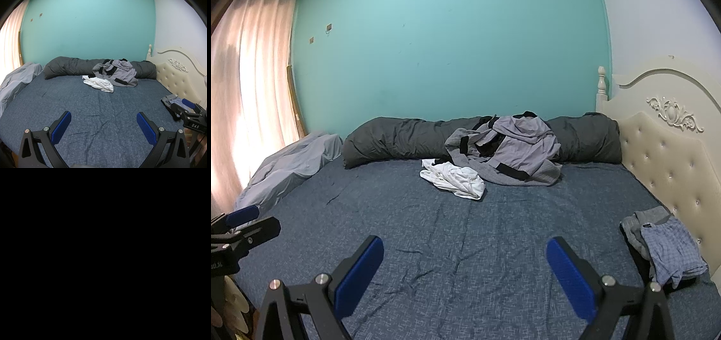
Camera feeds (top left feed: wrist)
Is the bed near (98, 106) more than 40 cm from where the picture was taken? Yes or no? yes
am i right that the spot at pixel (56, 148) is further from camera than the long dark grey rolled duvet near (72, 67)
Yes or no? no
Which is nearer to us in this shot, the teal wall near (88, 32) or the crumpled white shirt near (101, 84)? the crumpled white shirt
